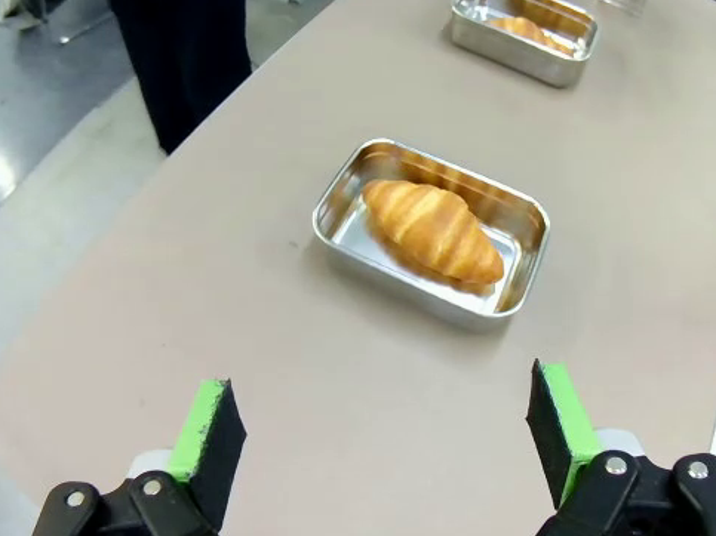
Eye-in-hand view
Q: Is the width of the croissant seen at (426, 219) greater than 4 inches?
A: nope
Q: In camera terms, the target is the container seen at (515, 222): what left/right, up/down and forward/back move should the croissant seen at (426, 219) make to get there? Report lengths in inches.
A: right: 3.3 inches, down: 0.1 inches, forward: 0.9 inches
